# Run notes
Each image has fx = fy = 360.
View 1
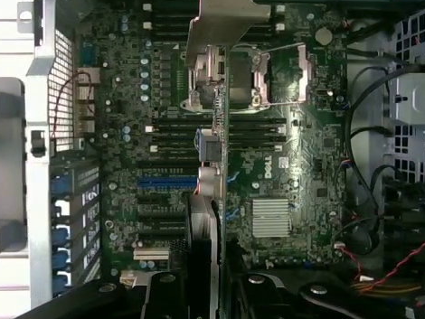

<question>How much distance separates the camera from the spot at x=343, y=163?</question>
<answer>It's 40.9 cm away.</answer>
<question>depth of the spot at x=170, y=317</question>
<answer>About 8.6 cm from the camera.</answer>
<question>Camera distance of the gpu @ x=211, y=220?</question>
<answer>Somewhere near 14.2 cm.</answer>
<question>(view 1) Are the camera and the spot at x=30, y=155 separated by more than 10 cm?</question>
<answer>yes</answer>
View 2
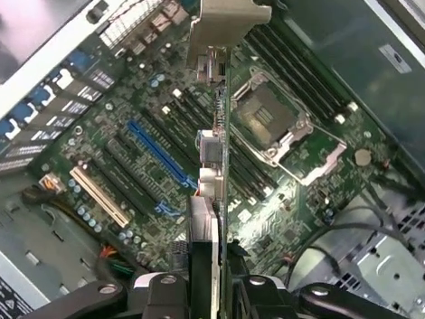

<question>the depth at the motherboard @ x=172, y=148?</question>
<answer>Around 40.4 cm.</answer>
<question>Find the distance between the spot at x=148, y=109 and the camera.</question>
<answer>The depth is 39.7 cm.</answer>
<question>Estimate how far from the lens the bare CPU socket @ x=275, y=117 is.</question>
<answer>41.1 cm, roughly.</answer>
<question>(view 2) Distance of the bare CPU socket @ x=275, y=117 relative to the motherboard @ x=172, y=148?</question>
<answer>12.3 cm</answer>
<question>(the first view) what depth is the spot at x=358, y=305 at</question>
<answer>Its depth is about 9.4 cm.</answer>
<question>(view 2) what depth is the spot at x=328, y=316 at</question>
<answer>Around 9.5 cm.</answer>
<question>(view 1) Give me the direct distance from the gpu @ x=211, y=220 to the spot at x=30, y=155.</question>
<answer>Straight line: 17.2 cm.</answer>
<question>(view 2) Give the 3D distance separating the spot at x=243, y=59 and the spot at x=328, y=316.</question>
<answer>34.5 cm or so.</answer>
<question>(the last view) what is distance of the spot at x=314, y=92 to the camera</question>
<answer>The camera is 41.3 cm from the spot at x=314, y=92.</answer>
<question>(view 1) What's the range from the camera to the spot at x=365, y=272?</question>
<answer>It's roughly 40.7 cm from the lens.</answer>
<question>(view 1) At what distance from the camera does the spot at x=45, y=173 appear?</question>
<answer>Looks like 25.1 cm.</answer>
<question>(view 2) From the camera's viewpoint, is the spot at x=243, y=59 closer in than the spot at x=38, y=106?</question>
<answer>no</answer>
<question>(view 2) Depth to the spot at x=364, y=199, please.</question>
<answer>Approximately 43.5 cm.</answer>
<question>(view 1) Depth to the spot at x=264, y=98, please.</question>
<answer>About 40.1 cm from the camera.</answer>
